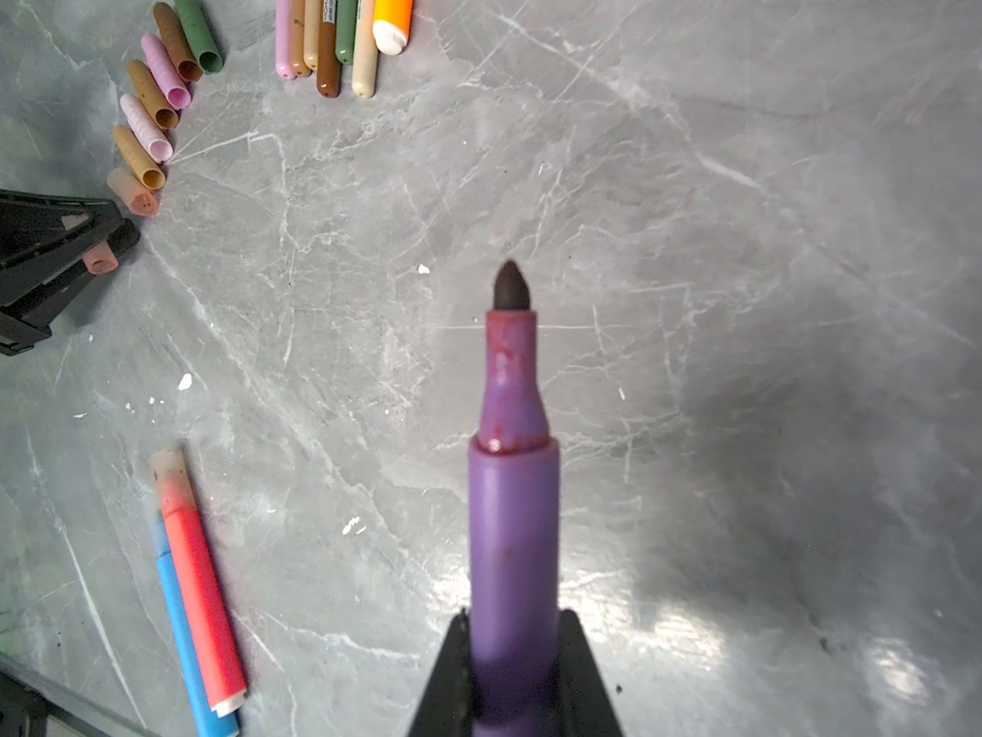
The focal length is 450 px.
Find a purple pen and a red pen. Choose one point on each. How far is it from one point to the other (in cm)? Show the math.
Purple pen: pixel (512, 445), depth ≈ 6.6 cm
Red pen: pixel (210, 625), depth ≈ 23.0 cm
Difference across the image ≈ 18.8 cm
Depth difference = 23.0 - 6.6 = 16.4 cm
Total distance = √(difference across the image² + depth difference²) = √(18.8² + 16.4²) = 24.9 cm
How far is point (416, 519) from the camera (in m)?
0.19
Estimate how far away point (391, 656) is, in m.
0.19
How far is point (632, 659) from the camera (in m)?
0.15
